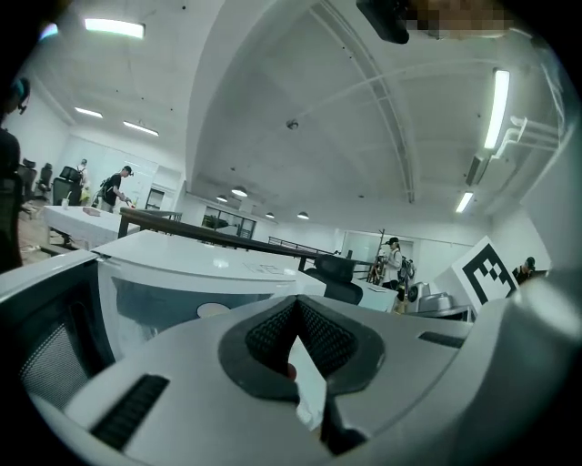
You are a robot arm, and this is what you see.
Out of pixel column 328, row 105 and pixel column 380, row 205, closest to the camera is pixel column 328, row 105.
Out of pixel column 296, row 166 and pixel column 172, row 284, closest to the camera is pixel column 172, row 284.
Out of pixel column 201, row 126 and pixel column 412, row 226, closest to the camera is pixel column 201, row 126.
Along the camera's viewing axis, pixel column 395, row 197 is 13.6 feet out.
